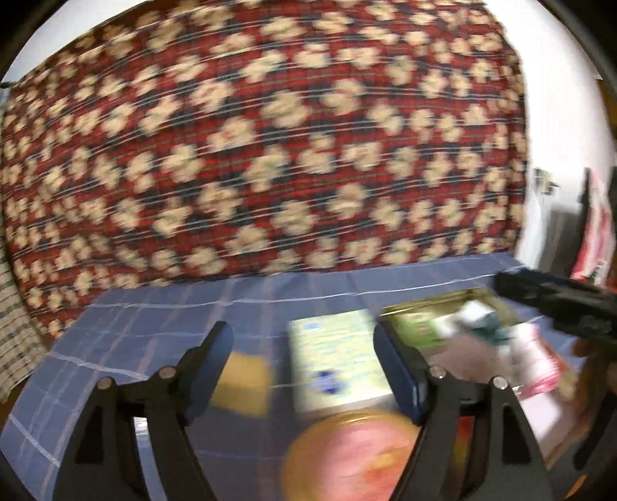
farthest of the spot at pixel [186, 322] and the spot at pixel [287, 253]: the spot at pixel [287, 253]
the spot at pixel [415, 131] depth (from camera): 395 mm
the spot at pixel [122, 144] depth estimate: 316 mm
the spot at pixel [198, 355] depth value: 84 mm
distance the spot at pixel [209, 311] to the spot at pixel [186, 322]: 46 mm
